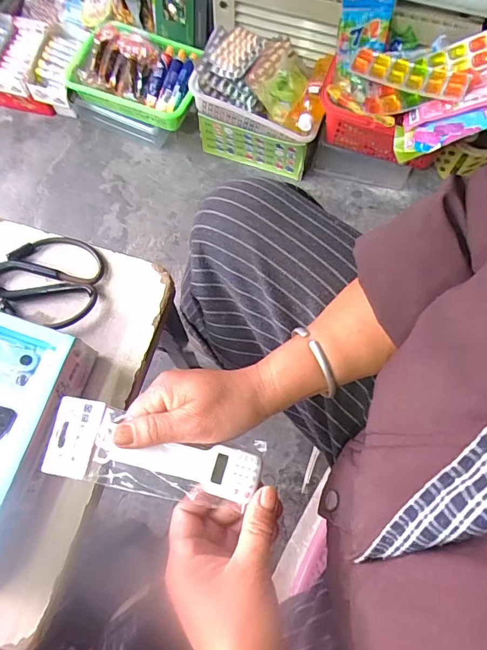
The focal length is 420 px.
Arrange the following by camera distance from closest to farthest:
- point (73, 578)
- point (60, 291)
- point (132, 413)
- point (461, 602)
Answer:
1. point (461, 602)
2. point (132, 413)
3. point (60, 291)
4. point (73, 578)

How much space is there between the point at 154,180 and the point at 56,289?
62.5cm

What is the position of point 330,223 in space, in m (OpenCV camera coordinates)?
(0.079, -0.093, 0.387)

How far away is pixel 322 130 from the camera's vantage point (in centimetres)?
85.4

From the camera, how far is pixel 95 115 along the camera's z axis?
94.7cm

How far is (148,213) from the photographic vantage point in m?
0.934

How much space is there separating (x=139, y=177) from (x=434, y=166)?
0.647 m

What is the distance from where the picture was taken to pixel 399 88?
76.1 centimetres

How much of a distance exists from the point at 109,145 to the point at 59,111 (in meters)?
0.157

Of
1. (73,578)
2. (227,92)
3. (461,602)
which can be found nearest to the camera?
(461,602)

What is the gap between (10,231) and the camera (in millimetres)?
417

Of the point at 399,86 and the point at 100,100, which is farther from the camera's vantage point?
the point at 100,100

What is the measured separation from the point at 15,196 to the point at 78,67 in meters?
0.300

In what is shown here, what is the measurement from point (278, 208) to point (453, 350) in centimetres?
21.9

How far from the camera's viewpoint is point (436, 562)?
0.529 ft

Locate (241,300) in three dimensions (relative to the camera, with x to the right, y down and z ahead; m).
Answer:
(-0.002, -0.023, 0.395)

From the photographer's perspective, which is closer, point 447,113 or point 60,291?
point 60,291

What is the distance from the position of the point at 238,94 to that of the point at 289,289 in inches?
25.60

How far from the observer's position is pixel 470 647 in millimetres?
129

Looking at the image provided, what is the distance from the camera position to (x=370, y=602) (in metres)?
0.176

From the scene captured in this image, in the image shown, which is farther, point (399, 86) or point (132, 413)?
point (399, 86)

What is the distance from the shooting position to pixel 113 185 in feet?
3.089

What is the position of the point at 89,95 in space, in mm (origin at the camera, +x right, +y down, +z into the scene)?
(-321, -477, 881)
